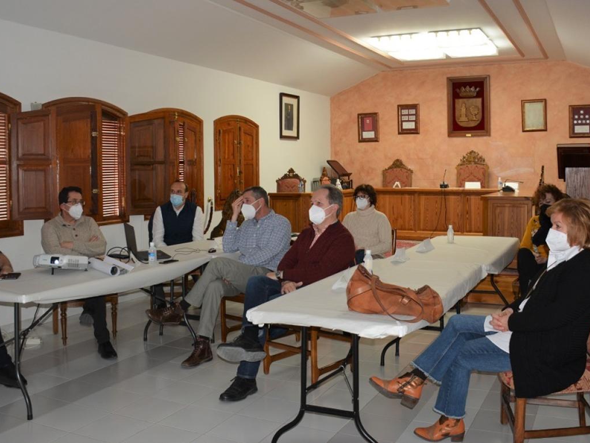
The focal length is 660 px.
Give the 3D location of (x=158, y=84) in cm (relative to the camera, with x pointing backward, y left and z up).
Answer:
(-797, 165, 166)

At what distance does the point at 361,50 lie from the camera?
33.5 ft

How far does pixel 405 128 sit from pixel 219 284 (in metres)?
8.15

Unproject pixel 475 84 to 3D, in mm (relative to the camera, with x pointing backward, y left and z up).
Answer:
(-11820, -3191, 2418)

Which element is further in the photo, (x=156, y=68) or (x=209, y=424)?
(x=156, y=68)

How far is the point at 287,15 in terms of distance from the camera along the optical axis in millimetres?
7697

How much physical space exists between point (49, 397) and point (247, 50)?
18.9 ft

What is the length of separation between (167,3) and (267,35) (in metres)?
2.07

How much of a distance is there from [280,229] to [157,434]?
1992mm

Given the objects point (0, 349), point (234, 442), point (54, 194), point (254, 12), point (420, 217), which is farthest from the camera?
point (420, 217)

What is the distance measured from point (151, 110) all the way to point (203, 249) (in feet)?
9.03

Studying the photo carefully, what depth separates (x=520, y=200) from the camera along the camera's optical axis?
789 cm

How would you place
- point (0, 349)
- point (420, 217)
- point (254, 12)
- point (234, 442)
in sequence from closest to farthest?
point (234, 442)
point (0, 349)
point (254, 12)
point (420, 217)

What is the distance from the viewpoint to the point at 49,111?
238 inches

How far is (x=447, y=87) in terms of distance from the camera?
39.4 feet

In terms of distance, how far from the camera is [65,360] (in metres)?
5.04

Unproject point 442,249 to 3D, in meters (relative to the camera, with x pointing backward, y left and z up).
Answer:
(-5.64, -1.24, -0.23)

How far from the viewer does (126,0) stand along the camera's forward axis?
6280mm

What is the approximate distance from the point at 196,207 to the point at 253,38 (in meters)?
2.70

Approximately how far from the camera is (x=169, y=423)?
3819mm

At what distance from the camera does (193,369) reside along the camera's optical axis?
4864 mm

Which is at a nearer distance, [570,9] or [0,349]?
[0,349]
